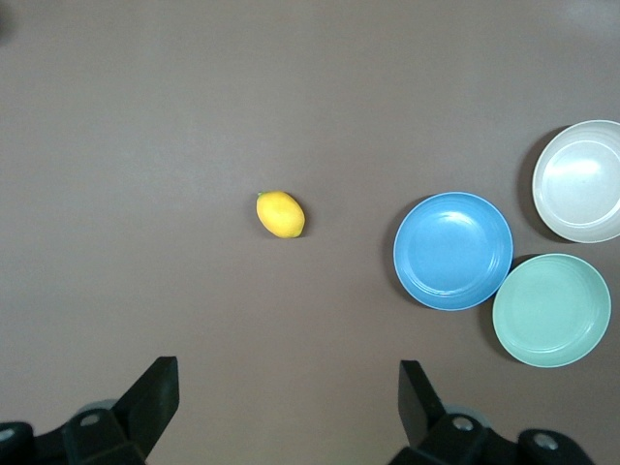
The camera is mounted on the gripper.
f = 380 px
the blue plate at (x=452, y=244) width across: 7.6 inches
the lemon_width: 2.8 inches
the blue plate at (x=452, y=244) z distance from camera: 24.9 inches
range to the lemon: 22.8 inches
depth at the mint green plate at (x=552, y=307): 25.0 inches
